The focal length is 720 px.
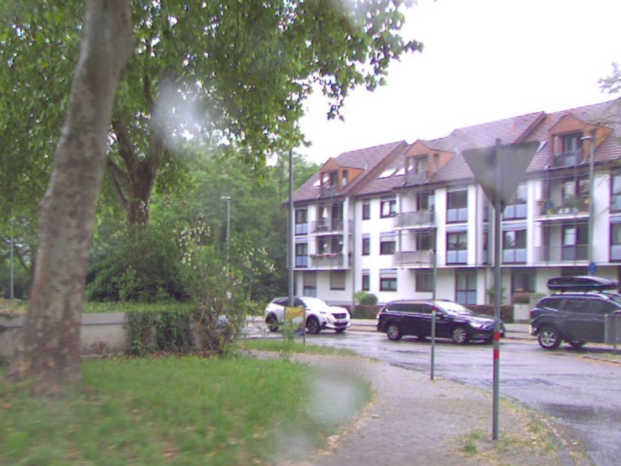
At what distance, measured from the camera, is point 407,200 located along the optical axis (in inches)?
2190

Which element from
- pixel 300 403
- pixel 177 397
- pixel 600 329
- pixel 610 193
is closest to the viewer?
pixel 177 397

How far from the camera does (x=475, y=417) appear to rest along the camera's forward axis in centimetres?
975

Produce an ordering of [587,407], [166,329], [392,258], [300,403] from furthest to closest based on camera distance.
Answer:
[392,258] → [166,329] → [587,407] → [300,403]

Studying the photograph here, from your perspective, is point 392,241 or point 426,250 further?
point 392,241

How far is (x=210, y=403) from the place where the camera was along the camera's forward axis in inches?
315

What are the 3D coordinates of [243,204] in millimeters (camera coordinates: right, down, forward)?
(-6256, -2455, 66841)

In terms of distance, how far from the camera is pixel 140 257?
17.1 meters

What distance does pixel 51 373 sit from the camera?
7.37 m

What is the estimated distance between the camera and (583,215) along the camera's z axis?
46548mm

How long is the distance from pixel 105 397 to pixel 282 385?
3565 millimetres

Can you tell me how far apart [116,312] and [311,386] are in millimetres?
5410

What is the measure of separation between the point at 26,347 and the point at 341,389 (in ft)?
16.9

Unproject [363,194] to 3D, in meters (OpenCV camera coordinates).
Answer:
(3.87, -2.79, 58.37)

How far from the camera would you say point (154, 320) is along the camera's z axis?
583 inches

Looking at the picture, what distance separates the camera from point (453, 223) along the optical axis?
5142cm

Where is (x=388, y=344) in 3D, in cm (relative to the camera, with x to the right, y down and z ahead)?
(247, 357, 2473)

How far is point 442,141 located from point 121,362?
44.8 metres

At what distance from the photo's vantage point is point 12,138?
19364mm

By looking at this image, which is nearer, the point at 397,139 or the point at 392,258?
the point at 392,258

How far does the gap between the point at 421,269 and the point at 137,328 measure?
4146 centimetres

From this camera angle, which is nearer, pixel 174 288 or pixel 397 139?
pixel 174 288

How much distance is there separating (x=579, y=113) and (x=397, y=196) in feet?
45.7
